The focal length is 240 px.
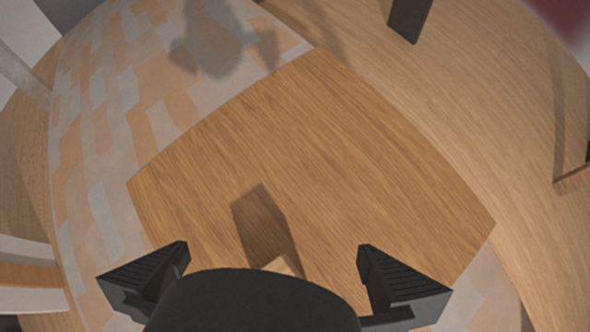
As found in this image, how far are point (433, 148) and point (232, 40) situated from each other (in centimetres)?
36.4

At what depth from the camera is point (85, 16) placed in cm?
55.3

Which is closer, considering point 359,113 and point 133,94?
point 359,113

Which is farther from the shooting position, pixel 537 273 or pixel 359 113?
pixel 537 273

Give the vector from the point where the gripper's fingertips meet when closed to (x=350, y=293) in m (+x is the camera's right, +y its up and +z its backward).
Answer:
(0.074, -0.087, -0.099)

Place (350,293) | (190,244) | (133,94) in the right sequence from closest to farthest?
(350,293) < (190,244) < (133,94)

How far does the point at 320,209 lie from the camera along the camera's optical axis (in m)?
0.260

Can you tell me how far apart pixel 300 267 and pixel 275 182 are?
0.101 m

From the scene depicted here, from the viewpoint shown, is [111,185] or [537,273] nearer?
[111,185]

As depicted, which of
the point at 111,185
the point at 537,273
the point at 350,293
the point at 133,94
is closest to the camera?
the point at 350,293

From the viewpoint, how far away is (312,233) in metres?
0.252

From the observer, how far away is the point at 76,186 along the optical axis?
292 mm

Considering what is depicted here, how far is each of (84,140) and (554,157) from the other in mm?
2426

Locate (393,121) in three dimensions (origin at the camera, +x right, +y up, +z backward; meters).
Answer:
(0.130, 0.059, -0.293)

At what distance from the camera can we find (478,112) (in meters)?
1.160

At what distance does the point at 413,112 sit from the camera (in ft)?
3.859

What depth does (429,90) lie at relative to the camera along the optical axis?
1.223m

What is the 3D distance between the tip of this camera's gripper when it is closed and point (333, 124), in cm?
20.8

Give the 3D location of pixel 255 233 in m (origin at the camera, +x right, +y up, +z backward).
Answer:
(-0.043, -0.075, -0.255)

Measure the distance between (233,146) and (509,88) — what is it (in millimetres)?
2023

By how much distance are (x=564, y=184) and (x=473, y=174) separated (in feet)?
2.799

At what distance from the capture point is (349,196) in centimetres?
26.3

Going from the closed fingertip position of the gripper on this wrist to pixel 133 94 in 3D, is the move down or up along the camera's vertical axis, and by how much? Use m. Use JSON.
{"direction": "up", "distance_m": 0.178}

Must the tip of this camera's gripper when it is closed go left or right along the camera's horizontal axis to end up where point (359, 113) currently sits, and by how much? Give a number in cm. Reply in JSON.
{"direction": "right", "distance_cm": 9.9}

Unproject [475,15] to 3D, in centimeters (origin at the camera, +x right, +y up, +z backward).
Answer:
(178.3, 149.1, -154.1)

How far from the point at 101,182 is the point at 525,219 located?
1800 millimetres

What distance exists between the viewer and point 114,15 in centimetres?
49.0
